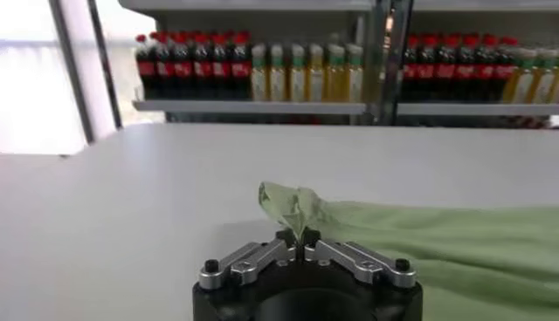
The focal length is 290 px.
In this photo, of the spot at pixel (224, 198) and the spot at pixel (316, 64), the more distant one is the spot at pixel (316, 64).
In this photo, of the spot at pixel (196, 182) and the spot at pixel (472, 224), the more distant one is the spot at pixel (196, 182).
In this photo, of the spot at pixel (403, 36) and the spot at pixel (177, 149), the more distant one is the spot at pixel (403, 36).
